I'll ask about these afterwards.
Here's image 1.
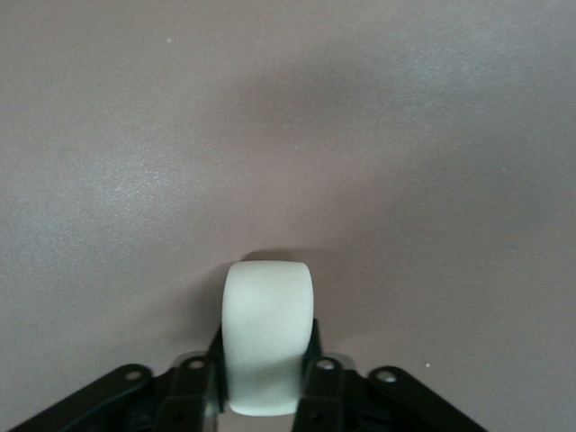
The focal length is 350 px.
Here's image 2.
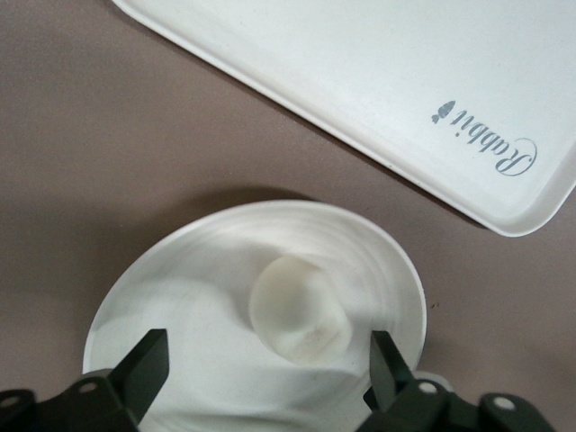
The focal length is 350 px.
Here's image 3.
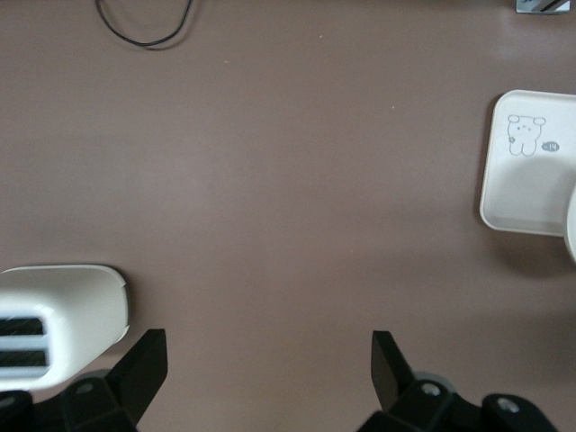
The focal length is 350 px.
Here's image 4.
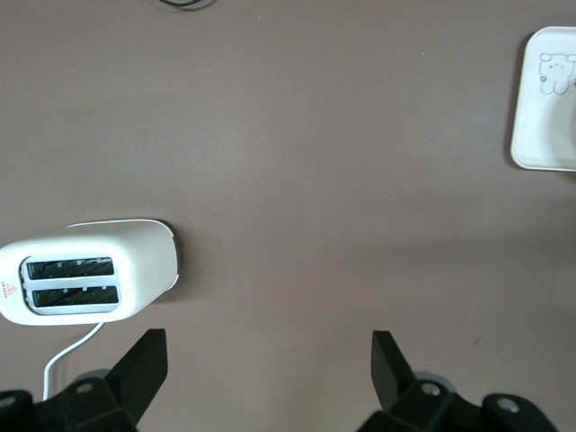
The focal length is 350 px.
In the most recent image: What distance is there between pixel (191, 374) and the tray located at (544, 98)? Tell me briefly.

approx 79.6 centimetres

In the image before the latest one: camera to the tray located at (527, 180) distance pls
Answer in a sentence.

I'd estimate 56.3 centimetres.

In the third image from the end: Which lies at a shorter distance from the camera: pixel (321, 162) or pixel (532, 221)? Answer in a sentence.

Pixel (321, 162) is closest.

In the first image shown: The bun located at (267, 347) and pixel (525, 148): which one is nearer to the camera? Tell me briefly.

Should be the bun located at (267, 347).

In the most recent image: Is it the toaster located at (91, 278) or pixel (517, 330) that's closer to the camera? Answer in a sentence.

The toaster located at (91, 278) is closer to the camera.

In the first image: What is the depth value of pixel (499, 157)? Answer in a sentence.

Its depth is about 15.6 centimetres.

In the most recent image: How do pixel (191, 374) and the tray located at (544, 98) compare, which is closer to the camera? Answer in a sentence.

That would be the tray located at (544, 98).

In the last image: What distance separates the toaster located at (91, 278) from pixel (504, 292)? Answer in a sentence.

The distance is about 68.0 centimetres.

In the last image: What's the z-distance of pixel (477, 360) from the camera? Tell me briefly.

63.6 centimetres from the camera.

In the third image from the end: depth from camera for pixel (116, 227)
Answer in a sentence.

It's 18.0 centimetres away.

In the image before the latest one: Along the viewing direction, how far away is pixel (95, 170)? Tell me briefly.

Looks like 57.2 centimetres.

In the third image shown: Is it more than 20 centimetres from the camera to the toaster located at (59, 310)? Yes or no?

yes

